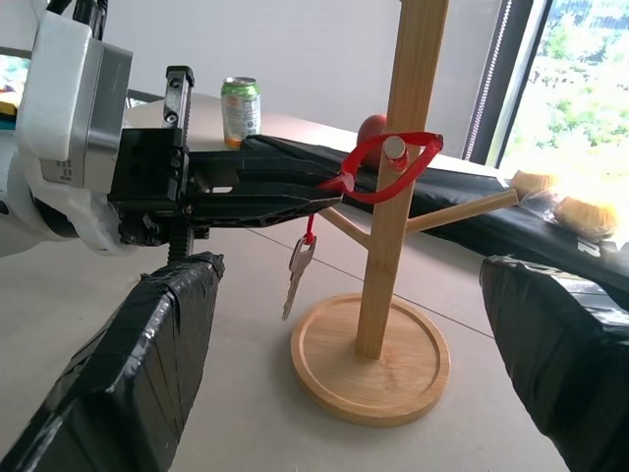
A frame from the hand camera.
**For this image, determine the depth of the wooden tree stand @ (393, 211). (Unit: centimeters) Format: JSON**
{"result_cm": 21.4}

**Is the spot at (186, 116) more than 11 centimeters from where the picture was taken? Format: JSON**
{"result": true}

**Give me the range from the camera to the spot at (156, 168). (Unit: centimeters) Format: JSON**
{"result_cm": 16.5}

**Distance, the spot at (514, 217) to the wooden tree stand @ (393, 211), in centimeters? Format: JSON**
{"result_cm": 31.9}

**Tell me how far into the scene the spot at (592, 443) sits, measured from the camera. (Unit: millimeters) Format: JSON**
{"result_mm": 62}

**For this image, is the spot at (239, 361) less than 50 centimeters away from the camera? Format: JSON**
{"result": true}

